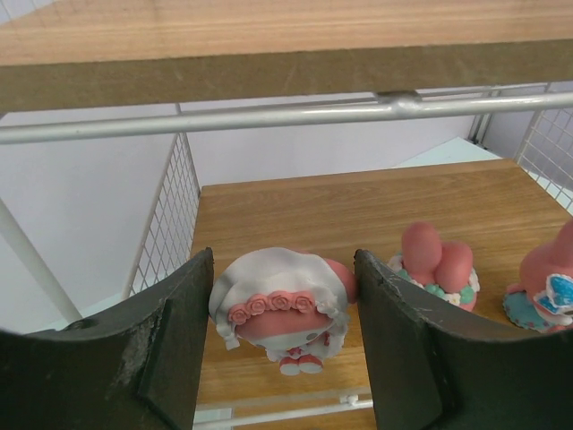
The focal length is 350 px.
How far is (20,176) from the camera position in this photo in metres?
0.37

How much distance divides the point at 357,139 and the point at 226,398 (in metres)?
0.55

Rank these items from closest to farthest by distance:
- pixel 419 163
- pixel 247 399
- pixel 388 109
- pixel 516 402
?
pixel 516 402, pixel 388 109, pixel 247 399, pixel 419 163

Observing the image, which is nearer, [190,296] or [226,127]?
[226,127]

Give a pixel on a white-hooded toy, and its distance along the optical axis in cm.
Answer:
[279,309], 11.7 cm

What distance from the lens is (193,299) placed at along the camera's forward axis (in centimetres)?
11.4

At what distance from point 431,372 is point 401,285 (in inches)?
1.33

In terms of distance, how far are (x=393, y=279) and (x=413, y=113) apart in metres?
0.05

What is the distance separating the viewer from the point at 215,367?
0.626ft

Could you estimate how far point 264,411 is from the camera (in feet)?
0.59

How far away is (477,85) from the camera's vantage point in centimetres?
7.1

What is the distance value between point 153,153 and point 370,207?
297 millimetres

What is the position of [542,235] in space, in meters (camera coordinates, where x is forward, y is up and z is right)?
(0.250, -0.013, 0.182)

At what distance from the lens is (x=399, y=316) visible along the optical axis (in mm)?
92

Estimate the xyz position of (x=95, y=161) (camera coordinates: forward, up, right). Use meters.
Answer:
(0.407, 0.066, -0.228)

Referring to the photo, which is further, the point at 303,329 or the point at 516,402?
the point at 303,329

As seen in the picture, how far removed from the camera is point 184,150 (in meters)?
0.27

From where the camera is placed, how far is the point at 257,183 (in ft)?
1.05
